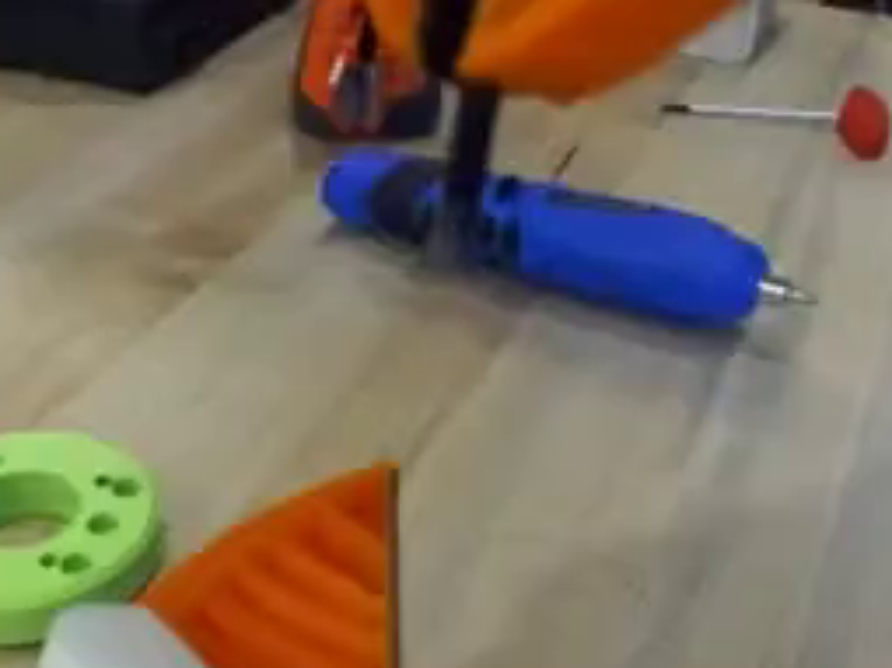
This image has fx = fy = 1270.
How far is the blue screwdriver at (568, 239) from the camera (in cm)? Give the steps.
Physical span ~ 22.7 cm
Endpoints: (323, 178), (812, 301)
Span in pixels = sqrt((812 - 323)**2 + (301 - 178)**2) = 504 px
Depth = focal length * physical span / span in pixels = 1270 * 22.7 / 504 = 57.2 cm
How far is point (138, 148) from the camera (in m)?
0.68
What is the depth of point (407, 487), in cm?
45.6
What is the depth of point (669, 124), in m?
0.73
